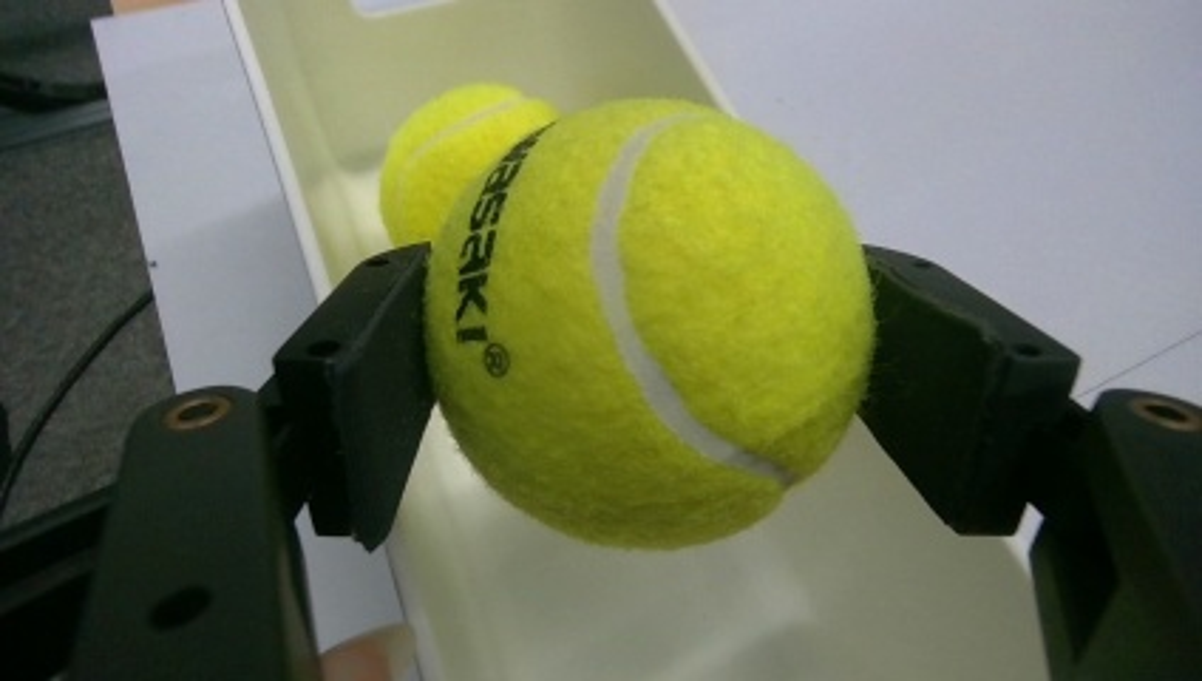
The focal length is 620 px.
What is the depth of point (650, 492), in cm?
7.9
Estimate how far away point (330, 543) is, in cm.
19.2
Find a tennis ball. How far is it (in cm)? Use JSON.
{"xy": [647, 302], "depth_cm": 7.4}
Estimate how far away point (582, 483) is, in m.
0.081
